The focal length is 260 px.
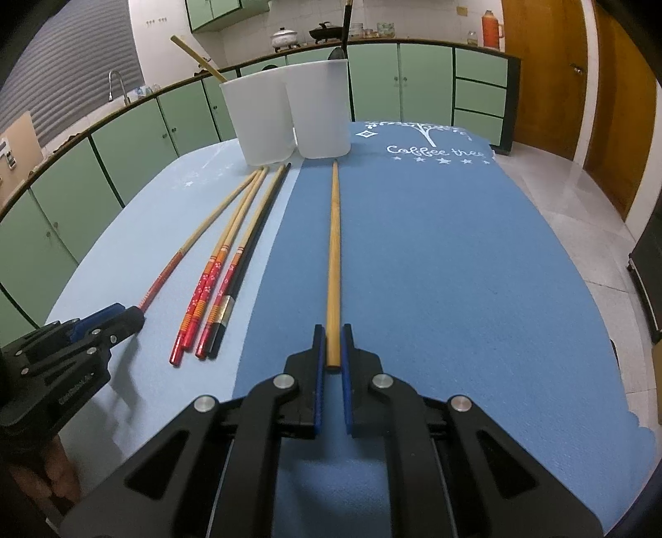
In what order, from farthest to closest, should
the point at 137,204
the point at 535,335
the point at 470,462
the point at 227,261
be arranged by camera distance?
the point at 137,204
the point at 227,261
the point at 535,335
the point at 470,462

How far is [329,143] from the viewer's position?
0.278 meters

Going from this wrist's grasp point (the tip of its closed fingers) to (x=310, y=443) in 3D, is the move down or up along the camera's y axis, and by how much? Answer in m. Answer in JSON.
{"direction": "down", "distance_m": 0.041}

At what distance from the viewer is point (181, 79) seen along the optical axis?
1487mm

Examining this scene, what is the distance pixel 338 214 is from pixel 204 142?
1829mm

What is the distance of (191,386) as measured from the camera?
117mm

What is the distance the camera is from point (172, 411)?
0.106 metres

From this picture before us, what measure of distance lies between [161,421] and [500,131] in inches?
80.91

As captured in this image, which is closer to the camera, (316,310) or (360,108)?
(316,310)

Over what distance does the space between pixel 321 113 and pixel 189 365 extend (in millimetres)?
275

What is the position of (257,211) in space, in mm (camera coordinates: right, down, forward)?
(-67, -53, 217)

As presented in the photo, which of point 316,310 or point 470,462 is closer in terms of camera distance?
point 470,462

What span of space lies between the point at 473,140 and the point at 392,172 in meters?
0.191

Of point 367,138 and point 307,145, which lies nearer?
point 307,145

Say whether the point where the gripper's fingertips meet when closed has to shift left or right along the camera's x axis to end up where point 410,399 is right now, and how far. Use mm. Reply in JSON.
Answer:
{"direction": "right", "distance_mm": 23}

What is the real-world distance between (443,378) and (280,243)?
0.477 ft

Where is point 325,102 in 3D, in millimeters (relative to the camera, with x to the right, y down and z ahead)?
(-8, -188, 237)

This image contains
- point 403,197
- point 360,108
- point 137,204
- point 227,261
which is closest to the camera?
point 227,261

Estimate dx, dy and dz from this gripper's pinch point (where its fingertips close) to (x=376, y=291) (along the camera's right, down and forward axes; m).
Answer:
(0.025, -0.024, 0.020)

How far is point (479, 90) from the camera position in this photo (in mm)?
1146

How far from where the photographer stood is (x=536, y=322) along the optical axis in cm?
11.5

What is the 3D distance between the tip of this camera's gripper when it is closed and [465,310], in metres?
0.077

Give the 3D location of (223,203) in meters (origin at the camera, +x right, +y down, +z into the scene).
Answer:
(-0.114, -0.071, 0.243)

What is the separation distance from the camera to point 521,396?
0.090 m

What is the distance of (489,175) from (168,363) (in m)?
0.342

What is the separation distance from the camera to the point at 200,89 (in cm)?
129.7

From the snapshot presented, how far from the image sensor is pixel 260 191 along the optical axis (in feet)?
0.831
